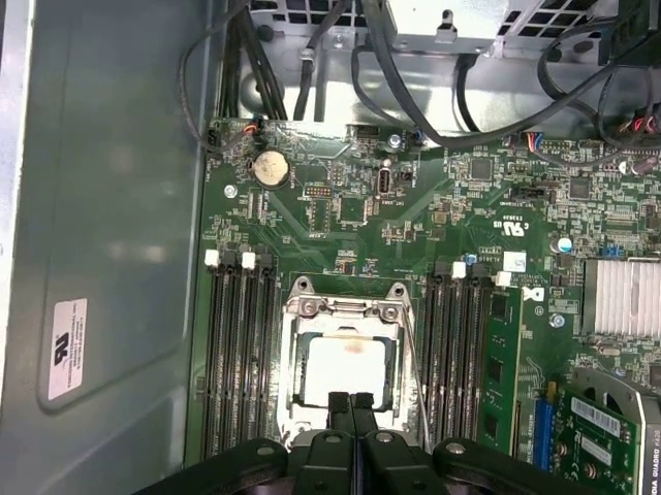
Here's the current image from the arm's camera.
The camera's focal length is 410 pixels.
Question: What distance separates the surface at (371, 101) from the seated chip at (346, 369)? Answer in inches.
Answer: around 6.4 inches

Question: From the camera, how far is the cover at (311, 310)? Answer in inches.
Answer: around 9.2 inches

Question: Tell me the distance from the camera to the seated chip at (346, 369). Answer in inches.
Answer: around 9.0 inches

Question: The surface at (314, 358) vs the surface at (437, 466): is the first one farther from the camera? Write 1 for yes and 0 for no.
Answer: 1

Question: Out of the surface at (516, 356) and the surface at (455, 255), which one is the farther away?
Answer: the surface at (455, 255)

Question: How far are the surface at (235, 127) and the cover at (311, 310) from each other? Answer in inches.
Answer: around 4.6 inches

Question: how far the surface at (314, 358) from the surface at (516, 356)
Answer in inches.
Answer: around 4.2 inches

